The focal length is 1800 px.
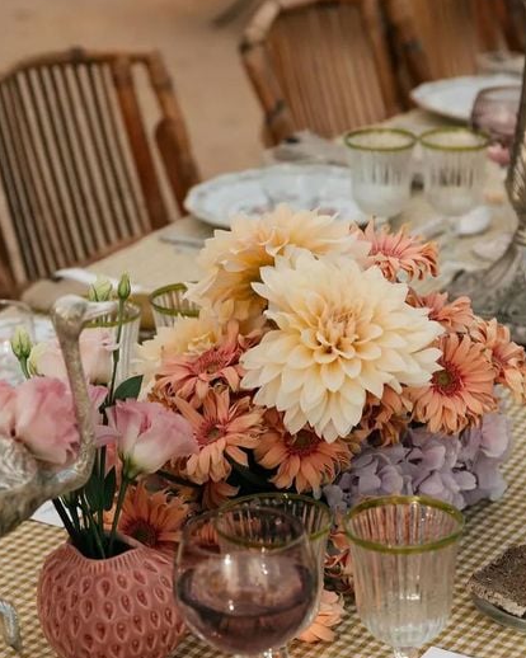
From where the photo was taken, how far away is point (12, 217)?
7.92 ft

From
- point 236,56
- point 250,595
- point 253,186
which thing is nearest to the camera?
point 250,595

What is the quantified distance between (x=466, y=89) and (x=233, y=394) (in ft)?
4.67

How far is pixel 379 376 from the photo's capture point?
1.23 meters

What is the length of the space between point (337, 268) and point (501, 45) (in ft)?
6.88

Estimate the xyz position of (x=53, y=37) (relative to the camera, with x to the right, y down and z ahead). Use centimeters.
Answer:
(-72, -101, 625)

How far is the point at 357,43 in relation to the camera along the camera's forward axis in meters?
2.85

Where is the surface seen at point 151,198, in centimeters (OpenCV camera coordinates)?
(-16, -18, 254)

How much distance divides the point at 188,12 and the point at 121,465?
5.59 m

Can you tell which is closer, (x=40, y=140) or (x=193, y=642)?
(x=193, y=642)

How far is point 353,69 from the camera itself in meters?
2.84

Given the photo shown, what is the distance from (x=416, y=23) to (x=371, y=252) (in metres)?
1.77

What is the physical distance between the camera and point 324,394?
123 centimetres

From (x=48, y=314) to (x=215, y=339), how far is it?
597 mm

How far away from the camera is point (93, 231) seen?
2527mm

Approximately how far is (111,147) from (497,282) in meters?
0.92

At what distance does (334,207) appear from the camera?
6.87ft

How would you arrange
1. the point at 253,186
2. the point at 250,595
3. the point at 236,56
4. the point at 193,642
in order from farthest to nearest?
the point at 236,56
the point at 253,186
the point at 193,642
the point at 250,595

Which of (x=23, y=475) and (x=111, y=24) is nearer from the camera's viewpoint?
(x=23, y=475)

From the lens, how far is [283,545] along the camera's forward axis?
108cm

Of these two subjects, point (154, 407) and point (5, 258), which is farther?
point (5, 258)

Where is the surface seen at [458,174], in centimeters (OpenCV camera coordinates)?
(21, -16, 192)

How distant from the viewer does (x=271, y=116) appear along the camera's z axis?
251cm
